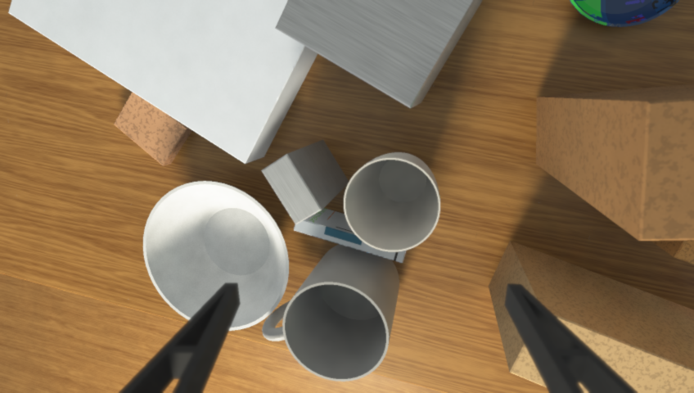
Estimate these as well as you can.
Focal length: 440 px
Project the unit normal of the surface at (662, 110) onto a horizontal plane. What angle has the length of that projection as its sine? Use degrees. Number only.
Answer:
0
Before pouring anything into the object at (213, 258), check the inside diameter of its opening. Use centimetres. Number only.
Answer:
12.7
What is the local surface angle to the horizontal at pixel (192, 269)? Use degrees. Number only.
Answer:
53
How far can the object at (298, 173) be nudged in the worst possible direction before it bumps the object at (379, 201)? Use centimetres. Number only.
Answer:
1.5
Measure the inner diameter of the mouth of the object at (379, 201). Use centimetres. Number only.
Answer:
5.9
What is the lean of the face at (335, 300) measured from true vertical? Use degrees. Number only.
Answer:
90
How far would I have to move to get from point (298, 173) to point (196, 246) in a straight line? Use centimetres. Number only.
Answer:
17.7
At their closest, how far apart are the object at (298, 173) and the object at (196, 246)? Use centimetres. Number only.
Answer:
3.5
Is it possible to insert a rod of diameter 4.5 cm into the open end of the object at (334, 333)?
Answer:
yes
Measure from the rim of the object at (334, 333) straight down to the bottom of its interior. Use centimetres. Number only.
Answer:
8.6
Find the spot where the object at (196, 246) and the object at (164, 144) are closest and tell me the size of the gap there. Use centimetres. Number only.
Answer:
4.2
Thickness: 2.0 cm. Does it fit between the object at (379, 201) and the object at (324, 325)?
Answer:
yes
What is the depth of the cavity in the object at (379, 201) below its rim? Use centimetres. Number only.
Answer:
8.8
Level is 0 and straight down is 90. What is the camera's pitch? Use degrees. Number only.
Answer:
72
